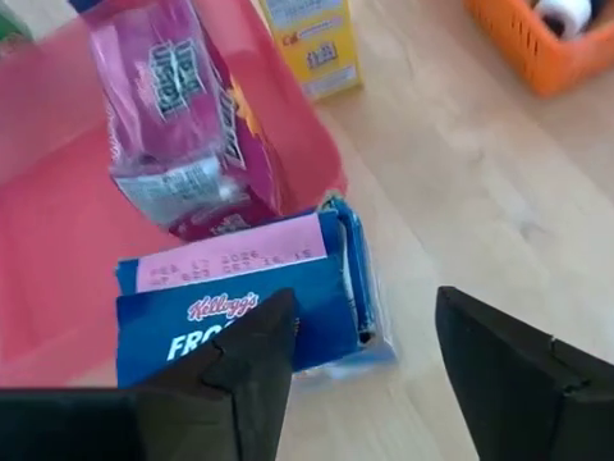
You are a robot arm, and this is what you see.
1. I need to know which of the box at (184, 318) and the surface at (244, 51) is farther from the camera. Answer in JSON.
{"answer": "surface at (244, 51)"}
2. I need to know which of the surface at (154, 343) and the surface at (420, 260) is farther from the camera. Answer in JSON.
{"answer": "surface at (420, 260)"}
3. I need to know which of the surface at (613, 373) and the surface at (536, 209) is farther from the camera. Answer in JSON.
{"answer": "surface at (536, 209)"}
